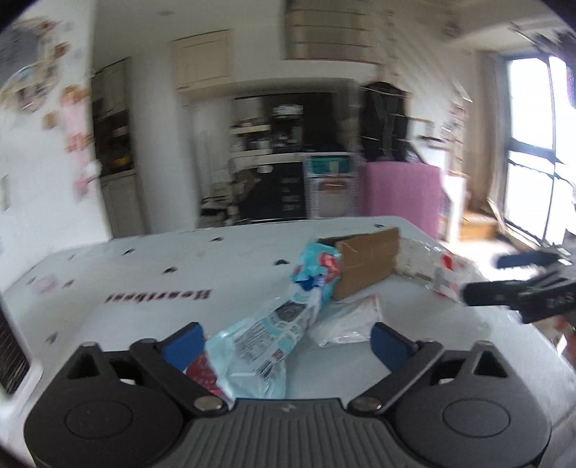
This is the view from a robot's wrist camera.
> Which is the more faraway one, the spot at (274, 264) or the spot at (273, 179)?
spot at (273, 179)
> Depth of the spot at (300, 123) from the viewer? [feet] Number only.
6.8
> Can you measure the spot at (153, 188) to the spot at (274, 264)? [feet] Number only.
6.6
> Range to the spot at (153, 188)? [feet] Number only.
6.7
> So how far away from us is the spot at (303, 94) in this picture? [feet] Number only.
7.1
